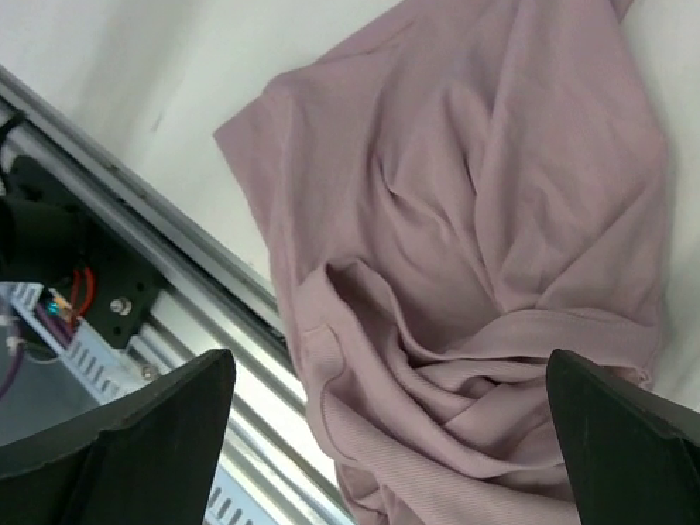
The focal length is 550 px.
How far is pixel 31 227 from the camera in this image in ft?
1.352

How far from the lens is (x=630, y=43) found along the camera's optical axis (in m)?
0.289

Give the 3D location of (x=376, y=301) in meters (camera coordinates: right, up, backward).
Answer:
(0.015, -0.023, -0.320)

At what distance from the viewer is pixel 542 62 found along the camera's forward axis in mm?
297

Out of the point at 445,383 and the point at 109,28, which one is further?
the point at 109,28

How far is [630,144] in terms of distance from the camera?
0.281 metres

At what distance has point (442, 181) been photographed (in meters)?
0.311

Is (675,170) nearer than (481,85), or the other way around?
(675,170)

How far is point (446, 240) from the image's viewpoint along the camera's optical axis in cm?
32.2

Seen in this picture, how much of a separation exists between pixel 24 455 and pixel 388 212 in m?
0.268

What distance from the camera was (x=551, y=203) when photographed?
0.976 ft

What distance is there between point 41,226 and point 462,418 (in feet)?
1.103

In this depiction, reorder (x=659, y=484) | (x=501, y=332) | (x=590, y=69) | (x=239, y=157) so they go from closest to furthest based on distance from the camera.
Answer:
(x=659, y=484) < (x=501, y=332) < (x=590, y=69) < (x=239, y=157)

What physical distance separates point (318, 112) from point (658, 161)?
210mm

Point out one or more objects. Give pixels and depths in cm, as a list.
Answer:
- mauve garment [489,273]: 30.0 cm

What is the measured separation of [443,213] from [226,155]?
0.171 metres

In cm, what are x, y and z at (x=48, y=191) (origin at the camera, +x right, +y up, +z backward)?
(-24.8, 5.8, -47.8)

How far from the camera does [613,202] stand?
282 mm
